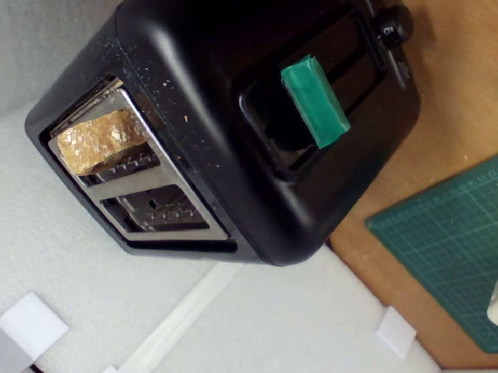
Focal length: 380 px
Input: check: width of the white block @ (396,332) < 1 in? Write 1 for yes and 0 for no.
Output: 0
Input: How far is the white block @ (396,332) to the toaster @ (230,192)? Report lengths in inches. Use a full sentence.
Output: distance from the white block @ (396,332) to the toaster @ (230,192) is roughly 22.6 in
